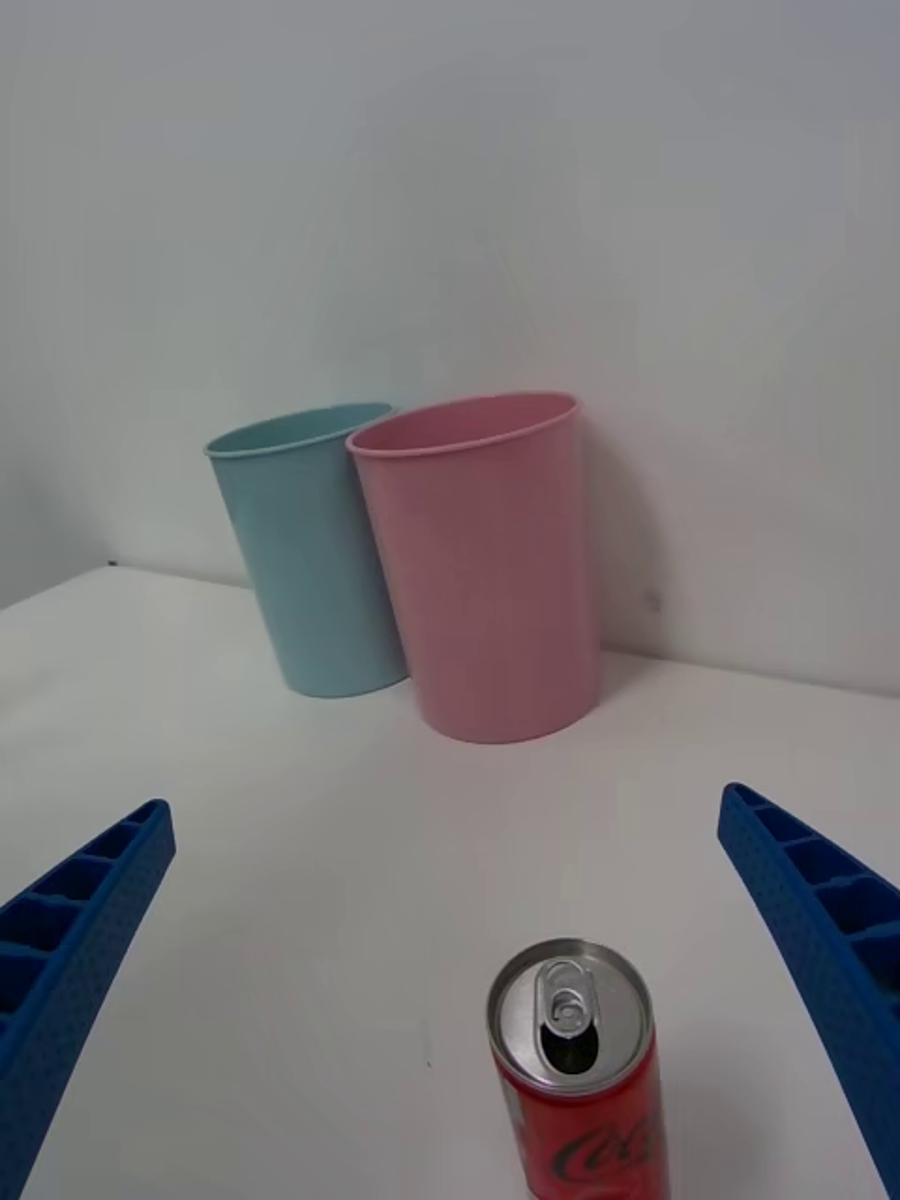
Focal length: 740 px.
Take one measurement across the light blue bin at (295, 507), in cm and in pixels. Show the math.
Physical size ≈ 26.3 cm
Edges: (296, 414), (336, 696)
Size in the image = √((336 − 296)² + (696 − 414)²) = 285 px
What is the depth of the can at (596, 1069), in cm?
22.3
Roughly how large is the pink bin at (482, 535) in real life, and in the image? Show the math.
Physical size ≈ 26.5 cm
Edges: (460, 399), (494, 740)
Size in the image = √((494 − 460)² + (740 − 399)²) = 343 px
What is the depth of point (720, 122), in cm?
42.6
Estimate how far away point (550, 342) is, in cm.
54.6
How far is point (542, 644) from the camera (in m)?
0.505
